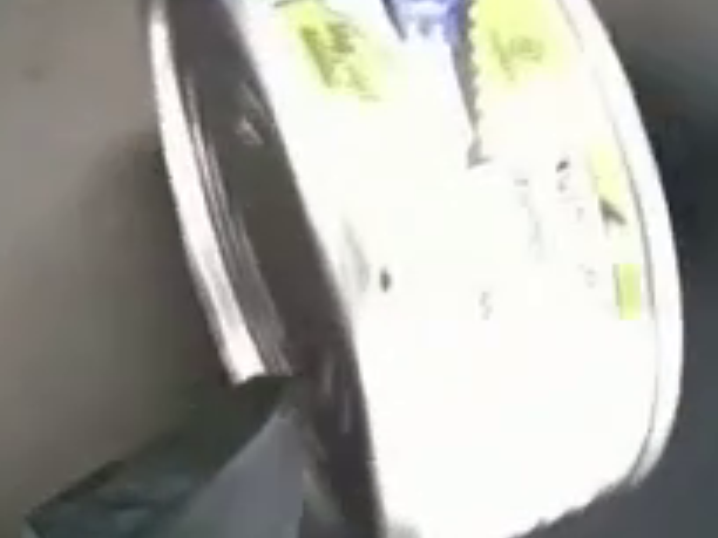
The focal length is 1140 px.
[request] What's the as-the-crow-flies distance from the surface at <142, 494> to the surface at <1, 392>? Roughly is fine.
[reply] Best guess: 10cm.
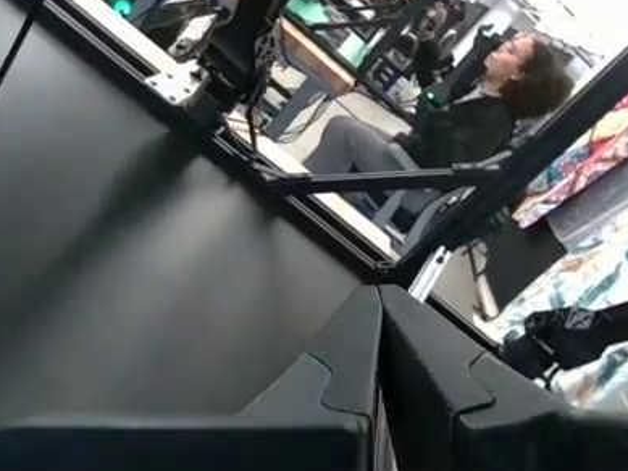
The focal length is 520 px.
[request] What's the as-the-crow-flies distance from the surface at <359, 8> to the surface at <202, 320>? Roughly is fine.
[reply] Best guess: 215cm.
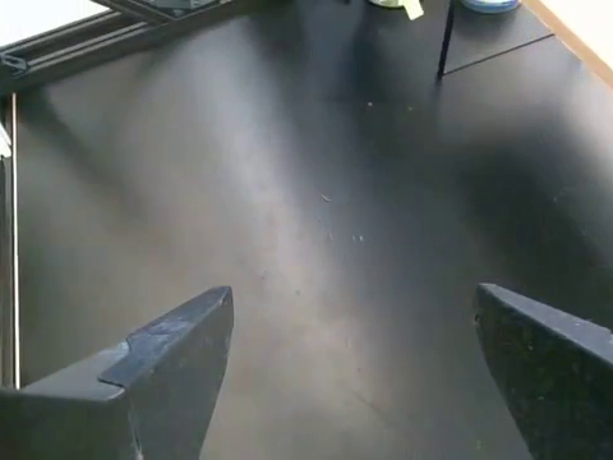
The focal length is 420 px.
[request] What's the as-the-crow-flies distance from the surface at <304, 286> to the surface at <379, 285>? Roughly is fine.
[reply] Best guess: 7cm.
